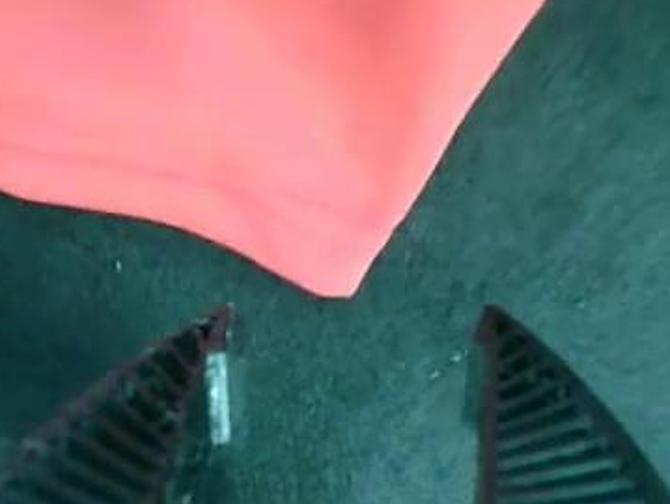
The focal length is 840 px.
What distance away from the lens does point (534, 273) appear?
0.191 metres

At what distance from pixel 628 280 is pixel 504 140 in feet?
0.151

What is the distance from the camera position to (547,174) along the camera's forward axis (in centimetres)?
17.8

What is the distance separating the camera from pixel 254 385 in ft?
0.686

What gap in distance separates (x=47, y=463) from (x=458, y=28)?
0.107 meters

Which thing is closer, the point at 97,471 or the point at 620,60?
the point at 97,471

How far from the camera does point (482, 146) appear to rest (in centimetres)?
17.5

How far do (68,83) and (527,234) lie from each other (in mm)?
102

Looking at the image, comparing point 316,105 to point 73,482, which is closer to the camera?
point 73,482

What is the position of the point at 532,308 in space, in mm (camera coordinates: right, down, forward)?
(45, 13, 196)

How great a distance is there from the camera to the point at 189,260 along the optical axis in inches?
7.49

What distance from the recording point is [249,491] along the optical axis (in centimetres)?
22.7

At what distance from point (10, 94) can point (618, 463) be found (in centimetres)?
12.8

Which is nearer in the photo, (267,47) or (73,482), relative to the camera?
(73,482)

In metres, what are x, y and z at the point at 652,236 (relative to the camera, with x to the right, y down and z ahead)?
(0.069, -0.004, 0.186)

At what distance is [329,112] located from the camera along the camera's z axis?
0.167 metres

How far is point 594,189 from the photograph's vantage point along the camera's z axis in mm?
180

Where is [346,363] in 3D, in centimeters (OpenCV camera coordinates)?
(0.3, 2.7, 20.5)

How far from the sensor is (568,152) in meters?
0.176

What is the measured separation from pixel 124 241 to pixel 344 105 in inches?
2.36

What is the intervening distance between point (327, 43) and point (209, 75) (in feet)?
0.078
